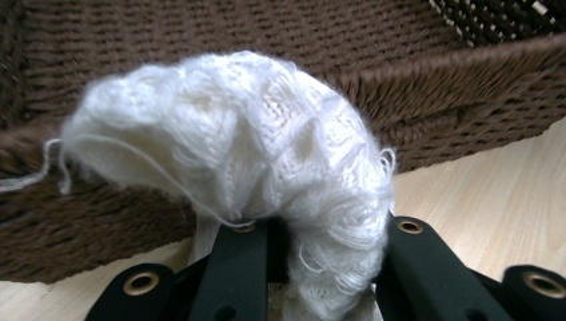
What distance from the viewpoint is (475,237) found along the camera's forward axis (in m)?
0.19

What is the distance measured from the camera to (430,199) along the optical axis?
20.4 centimetres

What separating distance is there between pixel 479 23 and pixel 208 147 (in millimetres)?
317

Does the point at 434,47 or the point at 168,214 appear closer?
the point at 168,214

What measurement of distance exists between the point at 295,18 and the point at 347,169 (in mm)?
251

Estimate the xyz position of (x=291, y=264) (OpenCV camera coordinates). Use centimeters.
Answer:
(0.2, 2.6, 7.3)

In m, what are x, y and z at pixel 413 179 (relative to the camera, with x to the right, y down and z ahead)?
(0.094, 0.014, 0.210)

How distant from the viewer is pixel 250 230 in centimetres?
7.3

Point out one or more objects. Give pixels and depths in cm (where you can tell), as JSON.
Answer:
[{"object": "basket wall", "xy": [414, 72]}, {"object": "bunched cloth", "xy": [254, 147], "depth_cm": 6.2}]

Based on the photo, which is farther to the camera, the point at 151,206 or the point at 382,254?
the point at 151,206

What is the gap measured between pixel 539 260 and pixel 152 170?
9.66 inches

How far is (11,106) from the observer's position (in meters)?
0.19

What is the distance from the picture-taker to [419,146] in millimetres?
172

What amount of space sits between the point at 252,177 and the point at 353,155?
0.02 meters

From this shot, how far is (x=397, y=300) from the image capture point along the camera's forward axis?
0.06 meters

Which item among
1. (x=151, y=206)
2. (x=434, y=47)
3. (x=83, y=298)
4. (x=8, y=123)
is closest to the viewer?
(x=151, y=206)

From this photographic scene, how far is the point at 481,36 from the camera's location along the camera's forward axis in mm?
271

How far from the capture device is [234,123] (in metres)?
0.06
